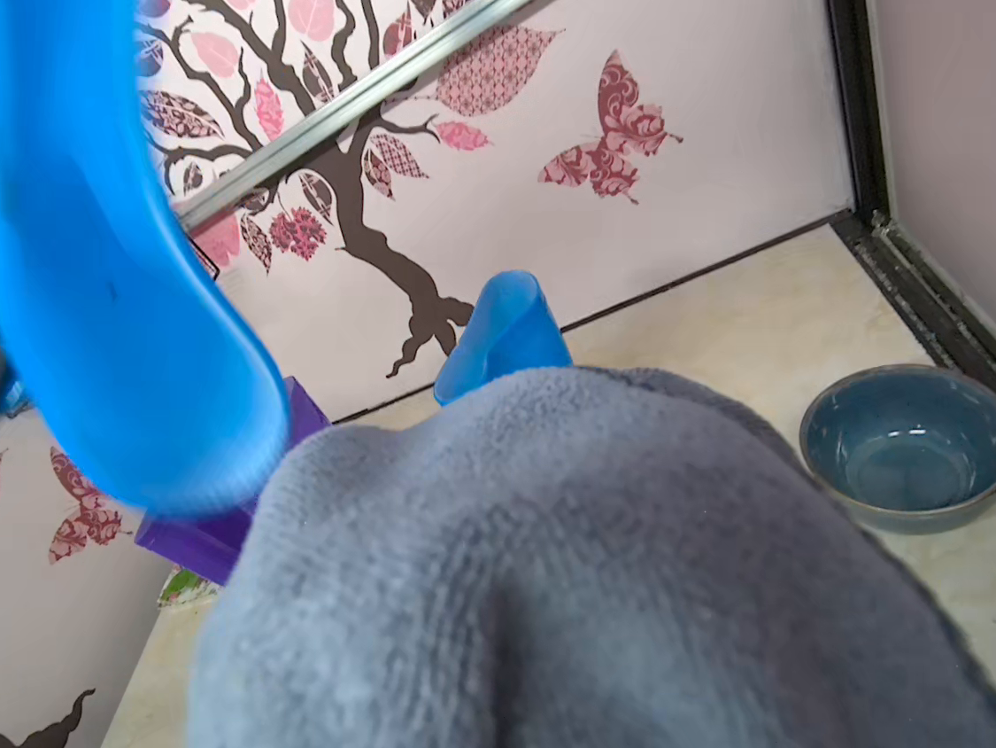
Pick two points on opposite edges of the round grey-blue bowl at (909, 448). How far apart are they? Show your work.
True size ~ 14.1 cm
Opposite edges: (909, 365), (909, 533)
Apparent size = 533 - 365 = 168 px
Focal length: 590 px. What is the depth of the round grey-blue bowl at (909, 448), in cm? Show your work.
Distance from the camera = focal length * true size / apparent size = 590 * 14.1 / 168 = 49.5 cm
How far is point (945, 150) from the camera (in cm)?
59.5
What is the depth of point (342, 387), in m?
1.082
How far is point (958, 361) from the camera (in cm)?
59.6
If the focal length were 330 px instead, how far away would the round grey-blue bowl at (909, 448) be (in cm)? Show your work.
Distance from the camera = focal length * true size / apparent size = 330 * 14.1 / 168 = 27.7 cm
